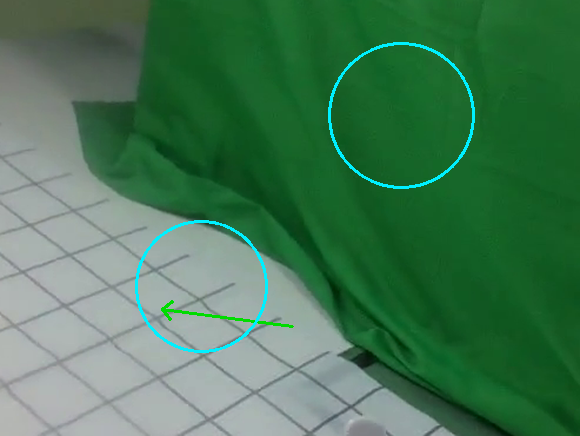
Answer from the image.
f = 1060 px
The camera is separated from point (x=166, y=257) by 797 mm.
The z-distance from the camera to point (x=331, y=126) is 770 mm.
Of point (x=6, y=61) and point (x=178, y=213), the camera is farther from point (x=6, y=61).
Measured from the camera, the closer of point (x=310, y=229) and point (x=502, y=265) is point (x=502, y=265).
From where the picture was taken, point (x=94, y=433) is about 626 mm away.
